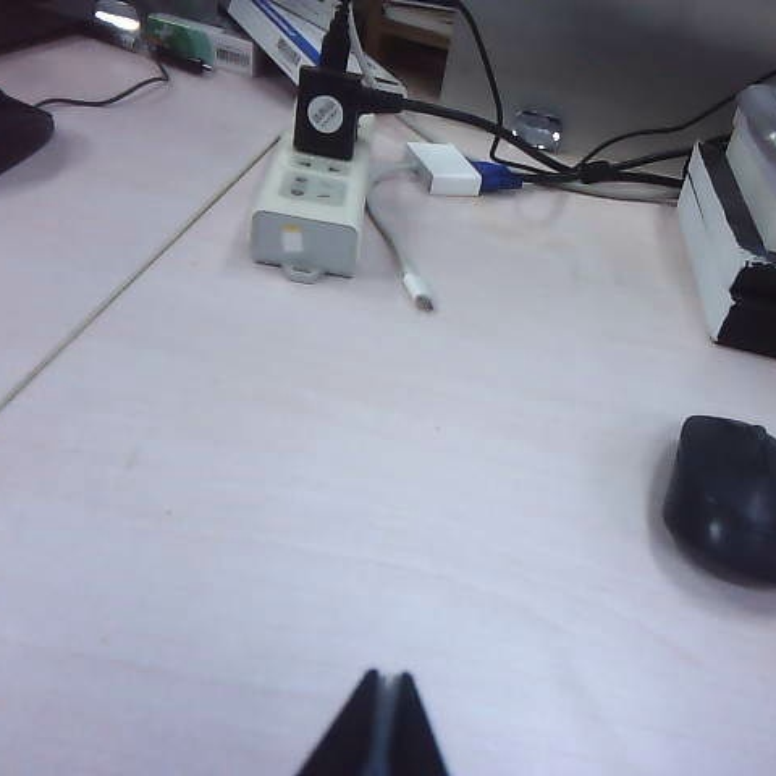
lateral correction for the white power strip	Left.
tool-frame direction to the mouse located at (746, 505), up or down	Down.
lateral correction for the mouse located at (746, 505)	Right.
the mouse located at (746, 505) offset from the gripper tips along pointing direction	6.3 inches.
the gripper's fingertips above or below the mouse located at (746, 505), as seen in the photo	Below.
